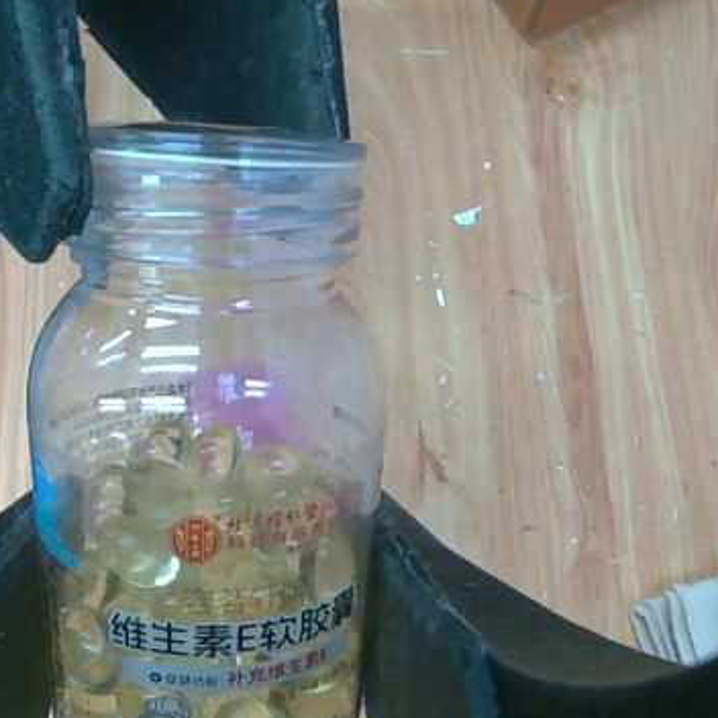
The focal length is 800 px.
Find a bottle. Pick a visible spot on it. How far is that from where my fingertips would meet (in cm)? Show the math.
Where the fingertips would meet: pixel (212, 503), depth ≈ 14.9 cm
Bottle: pixel (209, 388), depth ≈ 9.0 cm
Ahead = object depth - fingertip depth = 9.0 - 14.9 = -5.9 cm
Right of the fingertips ≈ 0.2 cm
Down from the fingertips ≈ -2.1 cm
Distance = √(ahead² + right² + down²) = √((-5.9)² + 0.2² + (-2.1)²) = 6.3 cm
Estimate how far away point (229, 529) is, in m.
0.093
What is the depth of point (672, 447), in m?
0.318
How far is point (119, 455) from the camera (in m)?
0.094
